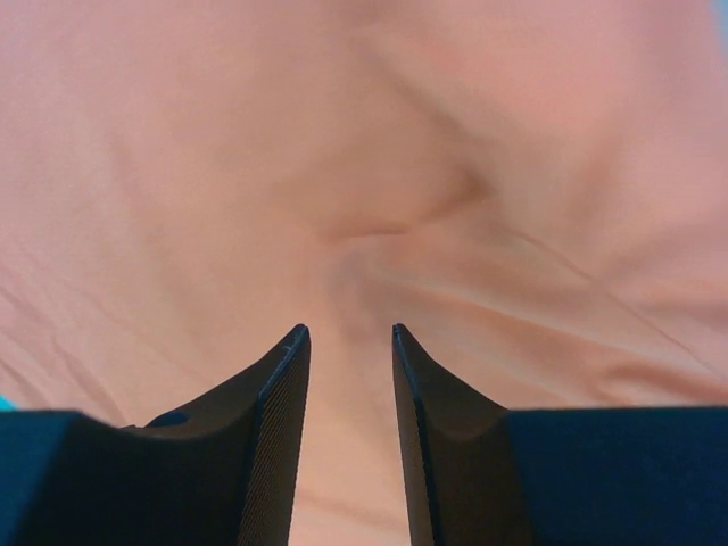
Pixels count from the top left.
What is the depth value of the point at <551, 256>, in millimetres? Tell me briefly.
It's 173 mm away.

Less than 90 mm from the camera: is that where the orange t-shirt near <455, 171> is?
nope

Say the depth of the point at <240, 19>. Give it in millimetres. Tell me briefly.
Around 151 mm.

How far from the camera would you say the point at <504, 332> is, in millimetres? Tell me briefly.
The depth is 190 mm.

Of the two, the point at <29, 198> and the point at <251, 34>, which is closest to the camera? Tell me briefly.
It's the point at <251, 34>.

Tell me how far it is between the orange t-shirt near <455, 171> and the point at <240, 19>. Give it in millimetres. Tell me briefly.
I'd say 91 mm.

